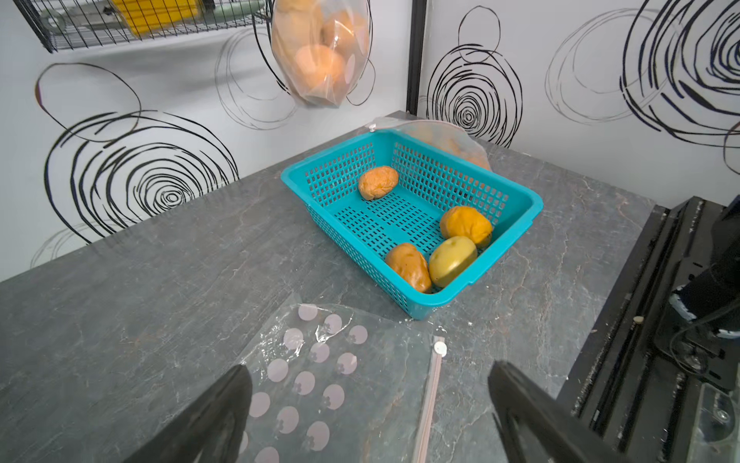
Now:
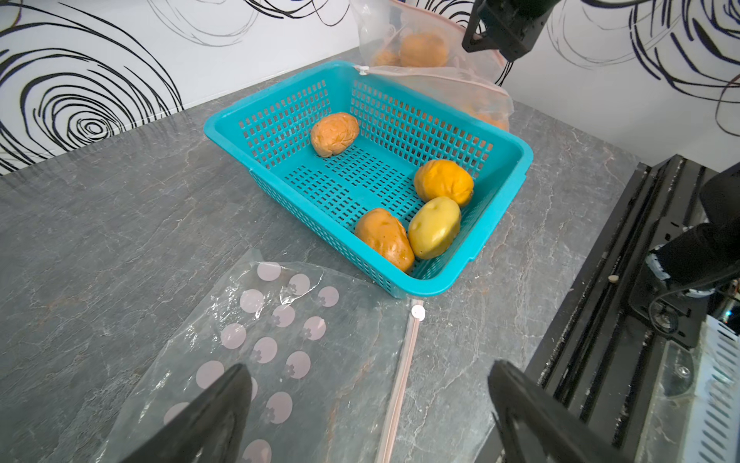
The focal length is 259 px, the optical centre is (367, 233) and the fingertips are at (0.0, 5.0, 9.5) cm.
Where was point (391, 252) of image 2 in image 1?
[411, 278]
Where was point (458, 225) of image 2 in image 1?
[471, 259]
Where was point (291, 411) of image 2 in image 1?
[328, 440]
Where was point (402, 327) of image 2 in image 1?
[427, 363]
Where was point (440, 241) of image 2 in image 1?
[452, 270]
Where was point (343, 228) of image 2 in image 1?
[375, 256]
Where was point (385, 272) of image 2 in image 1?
[404, 291]
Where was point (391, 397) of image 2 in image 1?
[418, 429]
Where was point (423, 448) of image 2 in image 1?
out of view
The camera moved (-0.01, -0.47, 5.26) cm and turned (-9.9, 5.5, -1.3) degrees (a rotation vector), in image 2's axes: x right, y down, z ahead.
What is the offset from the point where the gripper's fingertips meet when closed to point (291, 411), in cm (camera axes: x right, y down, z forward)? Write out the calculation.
In image 1: (328, 440)
Lens distortion: small, but non-square pixels can throw off triangulation
Estimated depth ≈ 24.6 cm
Right of the camera ≈ -7.3 cm
Down from the camera ≈ 15.9 cm
Offset = (right, down, depth) − fingertips = (-7.3, 15.9, 24.6) − (0.0, 5.0, 9.5) = (-7.3, 10.9, 15.1) cm
Between the fingers? no
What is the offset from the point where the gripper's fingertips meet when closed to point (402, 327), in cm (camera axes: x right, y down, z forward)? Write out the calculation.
In image 1: (427, 363)
Lens distortion: small, but non-square pixels can throw off triangulation
Estimated depth ≈ 29.4 cm
Right of the camera ≈ 4.0 cm
Down from the camera ≈ 10.0 cm
Offset = (right, down, depth) − fingertips = (4.0, 10.0, 29.4) − (0.0, 5.0, 9.5) = (4.0, 5.0, 19.9) cm
Between the fingers? no
